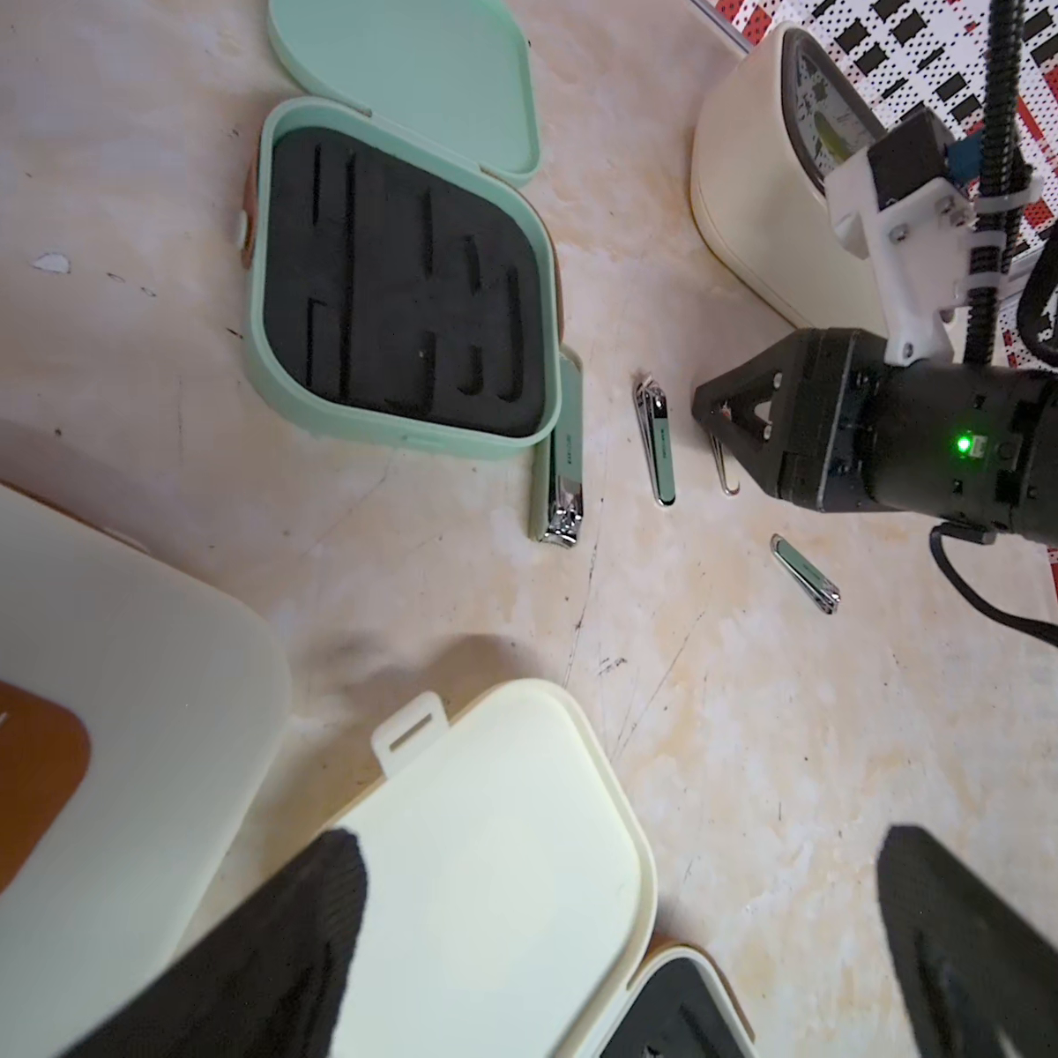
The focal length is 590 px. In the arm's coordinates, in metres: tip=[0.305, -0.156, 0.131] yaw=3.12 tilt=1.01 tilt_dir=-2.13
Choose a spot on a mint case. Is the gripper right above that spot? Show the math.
Mint case: pixel (405, 74)
Going straight down, the gripper lands at: (378, 809)
Error right in the picture ≈ -0.027 m (measured parallel to the ground, though from here the point appears right of the landing spot)
Error up in the picture ≈ 0.248 m
Picture right, in the arm's axes = (cos(yaw), sin(yaw)) = (cos(3.12), sin(3.12)) = (-1.000, 0.022)
Picture up, in the arm's axes = (-sin(yaw), cos(yaw)) = (-0.022, -1.000)
Move = error right × picture right + error up × picture up = -0.027 × (-1.000, 0.022) + 0.248 × (-0.022, -1.000) = (0.022, -0.249) m
New position = tip + move = (0.305, -0.156) + (0.022, -0.249) = (0.327, -0.405) m
Length of the move = √(0.022² + (-0.249)²) = 0.250 m
Lined up (within 0.02 m)? 0.250 ≥ 0.02, so no
